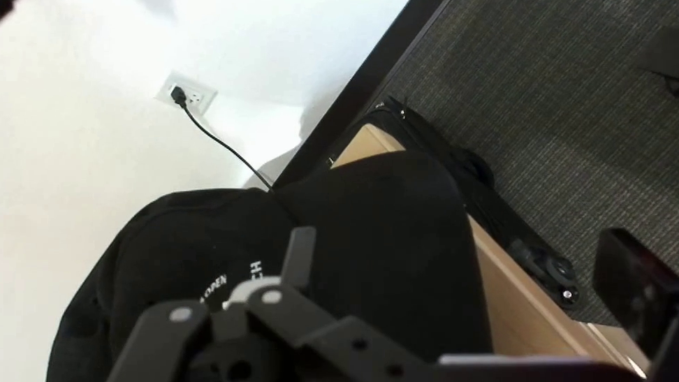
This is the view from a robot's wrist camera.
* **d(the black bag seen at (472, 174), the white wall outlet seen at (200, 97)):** 59.5 cm.
